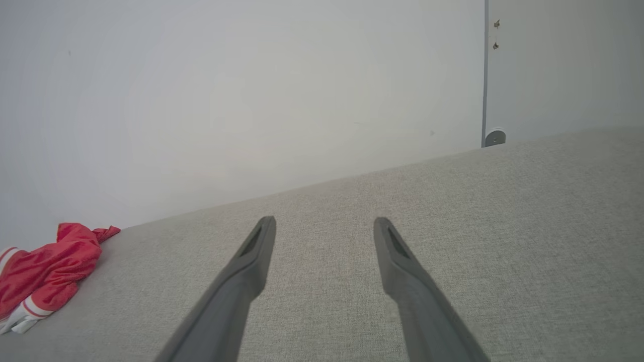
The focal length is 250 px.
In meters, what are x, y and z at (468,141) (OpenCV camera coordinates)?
(0.308, -0.084, 0.517)

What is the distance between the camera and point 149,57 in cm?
48.5

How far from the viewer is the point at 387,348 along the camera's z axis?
17.0 centimetres

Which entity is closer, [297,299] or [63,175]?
[297,299]

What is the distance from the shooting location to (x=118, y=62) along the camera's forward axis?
0.495 meters

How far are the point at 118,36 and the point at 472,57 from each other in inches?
26.34

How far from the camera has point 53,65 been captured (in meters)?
0.507

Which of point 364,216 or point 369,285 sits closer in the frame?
point 369,285

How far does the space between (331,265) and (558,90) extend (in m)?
0.573

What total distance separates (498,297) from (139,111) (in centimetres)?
69.7

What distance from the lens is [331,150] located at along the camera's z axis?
55.8 cm

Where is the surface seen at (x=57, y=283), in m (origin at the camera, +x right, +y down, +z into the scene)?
(-0.375, 0.145, 0.333)

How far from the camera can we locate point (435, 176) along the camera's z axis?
31.4 centimetres

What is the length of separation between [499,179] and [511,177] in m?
0.013

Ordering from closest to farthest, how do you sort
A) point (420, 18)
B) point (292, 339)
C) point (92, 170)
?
point (292, 339), point (420, 18), point (92, 170)

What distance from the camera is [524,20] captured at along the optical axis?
0.412 m

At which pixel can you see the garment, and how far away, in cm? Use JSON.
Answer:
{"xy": [45, 274], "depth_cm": 33.4}

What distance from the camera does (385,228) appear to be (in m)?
0.098
